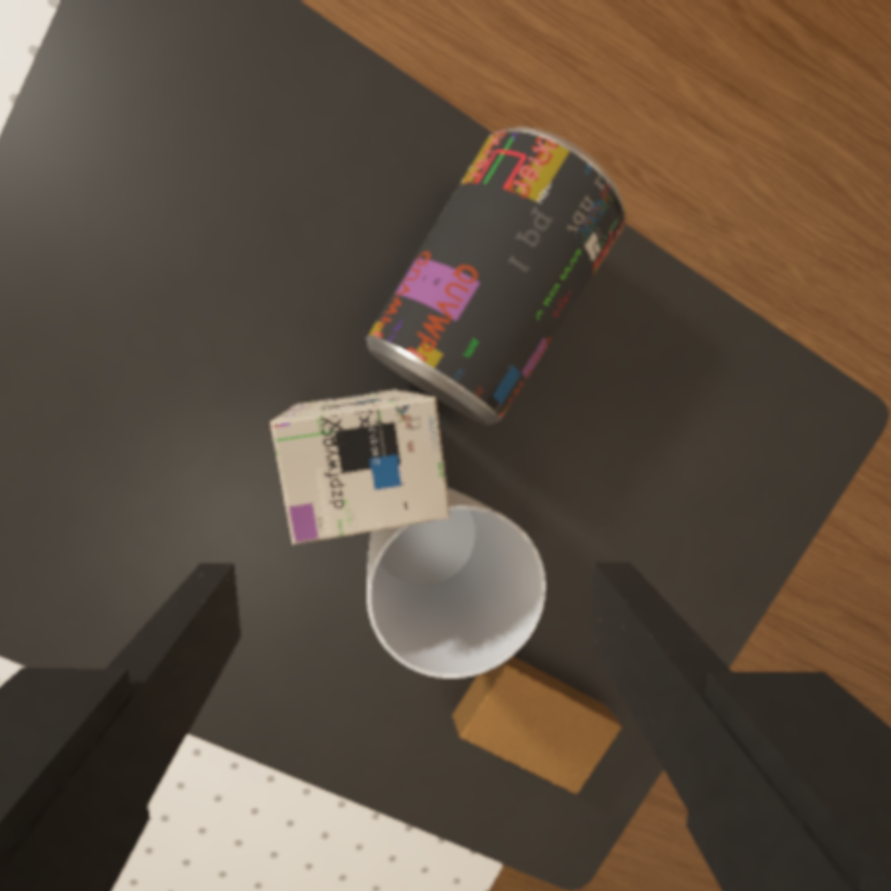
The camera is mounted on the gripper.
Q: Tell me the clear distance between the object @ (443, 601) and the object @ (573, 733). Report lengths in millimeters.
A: Approx. 52 millimeters.
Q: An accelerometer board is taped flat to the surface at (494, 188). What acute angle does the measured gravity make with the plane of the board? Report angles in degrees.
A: Approx. 48°.
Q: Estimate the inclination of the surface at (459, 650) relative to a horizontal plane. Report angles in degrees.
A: Approx. 86°.
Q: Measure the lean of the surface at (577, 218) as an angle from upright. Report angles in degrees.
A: Approx. 74°.
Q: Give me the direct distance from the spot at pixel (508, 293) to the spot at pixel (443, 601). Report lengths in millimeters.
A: Approx. 158 millimeters.
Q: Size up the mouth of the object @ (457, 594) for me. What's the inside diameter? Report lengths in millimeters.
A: Approx. 71 millimeters.
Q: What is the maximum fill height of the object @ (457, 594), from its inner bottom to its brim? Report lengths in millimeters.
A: Approx. 85 millimeters.
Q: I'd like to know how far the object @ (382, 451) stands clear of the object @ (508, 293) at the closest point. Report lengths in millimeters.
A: Approx. 8 millimeters.
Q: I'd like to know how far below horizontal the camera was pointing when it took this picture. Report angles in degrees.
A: Approx. 77°.
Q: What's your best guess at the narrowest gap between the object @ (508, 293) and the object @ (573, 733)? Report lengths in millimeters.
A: Approx. 138 millimeters.
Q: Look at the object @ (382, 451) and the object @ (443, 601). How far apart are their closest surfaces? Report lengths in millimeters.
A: Approx. 5 millimeters.
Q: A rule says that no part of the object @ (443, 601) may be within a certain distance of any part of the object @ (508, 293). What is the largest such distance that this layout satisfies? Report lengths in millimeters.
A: Approx. 35 millimeters.
